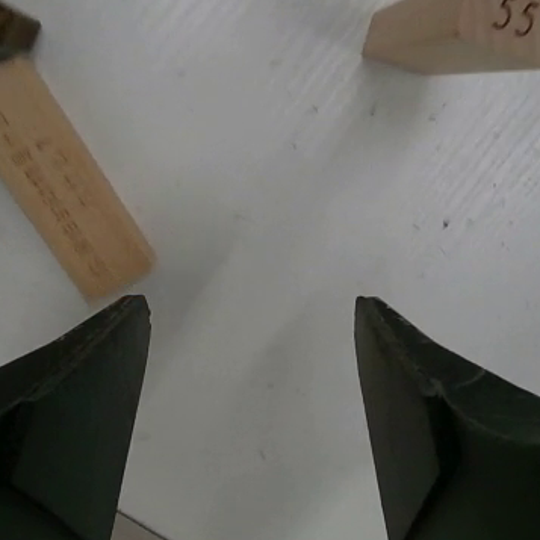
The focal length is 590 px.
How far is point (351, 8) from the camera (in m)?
0.19
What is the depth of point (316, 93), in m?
0.19
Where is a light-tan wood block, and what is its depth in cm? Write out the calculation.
Position in the image: (9, 108)
Edge pixels: (18, 202), (90, 154)
Span in the image = sqrt((90 - 18)**2 + (202 - 154)**2) = 87 px
Actual span ~ 2.6 cm
Distance from the camera = focal length * actual span / span in the image = 590 * 2.6 / 87 = 17.6 cm
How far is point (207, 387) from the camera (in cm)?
21.6
